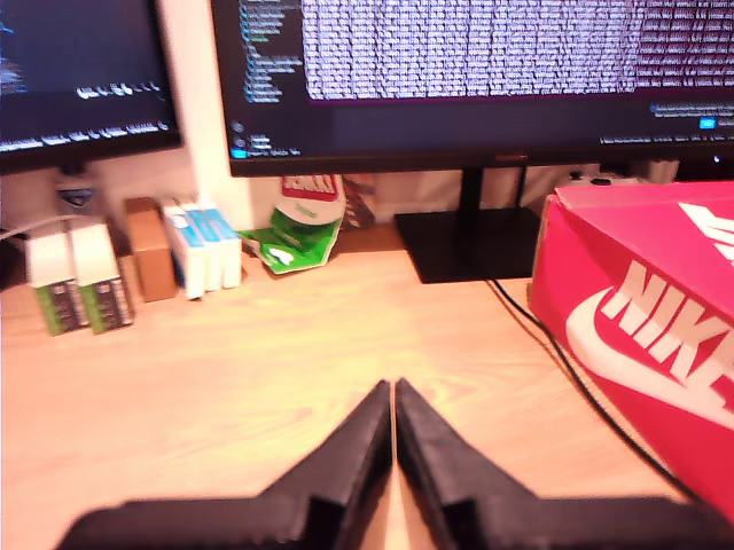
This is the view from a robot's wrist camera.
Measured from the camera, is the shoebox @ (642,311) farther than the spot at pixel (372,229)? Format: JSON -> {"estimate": false}
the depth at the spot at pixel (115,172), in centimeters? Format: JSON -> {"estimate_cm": 59.3}
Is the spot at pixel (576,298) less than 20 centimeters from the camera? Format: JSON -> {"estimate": false}
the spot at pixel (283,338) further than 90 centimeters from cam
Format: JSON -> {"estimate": false}
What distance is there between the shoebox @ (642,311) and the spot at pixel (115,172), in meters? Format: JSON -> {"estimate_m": 0.555}
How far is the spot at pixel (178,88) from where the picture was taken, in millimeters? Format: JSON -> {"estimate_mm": 557}
